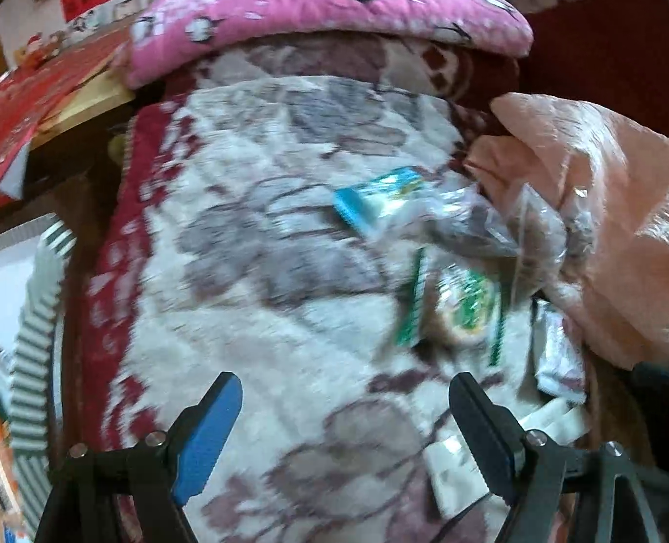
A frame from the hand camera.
Prompt: Judging from the image, how far is pixel column 177, row 226 from the biscuit pack near column 465, row 301 in cm? Use a full sentence.
Response: Between pixel column 177, row 226 and the biscuit pack near column 465, row 301, the distance is 21.1 cm.

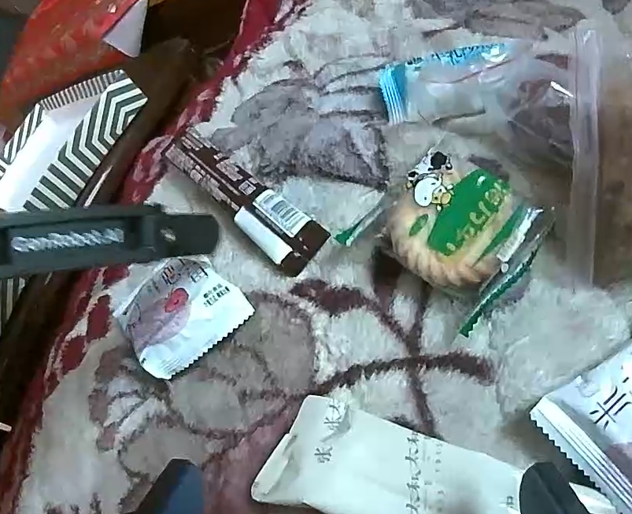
Prompt: Judging from the image, how far is pixel column 233, row 49 from pixel column 124, row 59 in cm? Use a full sentence.
Response: Between pixel column 233, row 49 and pixel column 124, row 59, the distance is 48.1 cm.

